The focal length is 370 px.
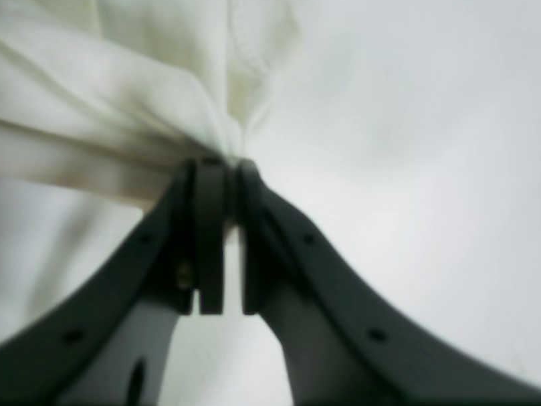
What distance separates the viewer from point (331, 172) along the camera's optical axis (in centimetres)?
19.9

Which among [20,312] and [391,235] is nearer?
[20,312]

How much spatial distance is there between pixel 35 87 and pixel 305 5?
0.12 meters

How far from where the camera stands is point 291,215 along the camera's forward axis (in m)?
0.09

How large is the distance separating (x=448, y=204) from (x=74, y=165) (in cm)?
19.8

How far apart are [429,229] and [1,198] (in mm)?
218

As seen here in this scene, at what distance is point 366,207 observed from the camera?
209 mm

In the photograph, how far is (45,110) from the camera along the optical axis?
126 millimetres

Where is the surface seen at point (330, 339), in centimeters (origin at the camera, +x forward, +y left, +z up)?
(6.4, -1.0, -2.3)

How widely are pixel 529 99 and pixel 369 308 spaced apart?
212mm

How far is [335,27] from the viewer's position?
18.1 cm

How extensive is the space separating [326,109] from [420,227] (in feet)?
0.30

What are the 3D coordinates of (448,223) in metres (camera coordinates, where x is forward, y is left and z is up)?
(0.226, -0.102, -0.012)

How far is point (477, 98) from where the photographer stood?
21.1 centimetres

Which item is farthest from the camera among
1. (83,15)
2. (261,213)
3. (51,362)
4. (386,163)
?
(386,163)

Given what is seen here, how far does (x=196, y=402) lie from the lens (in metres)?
0.20

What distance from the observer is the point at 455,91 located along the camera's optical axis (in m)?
0.21

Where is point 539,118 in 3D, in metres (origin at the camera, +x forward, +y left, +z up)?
(0.225, -0.151, 0.048)

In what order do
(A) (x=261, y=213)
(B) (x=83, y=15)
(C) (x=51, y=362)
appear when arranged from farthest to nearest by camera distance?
(B) (x=83, y=15) > (A) (x=261, y=213) > (C) (x=51, y=362)

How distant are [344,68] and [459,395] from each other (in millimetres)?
165

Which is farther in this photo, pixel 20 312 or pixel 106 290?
pixel 20 312

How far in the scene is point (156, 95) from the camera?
129 mm
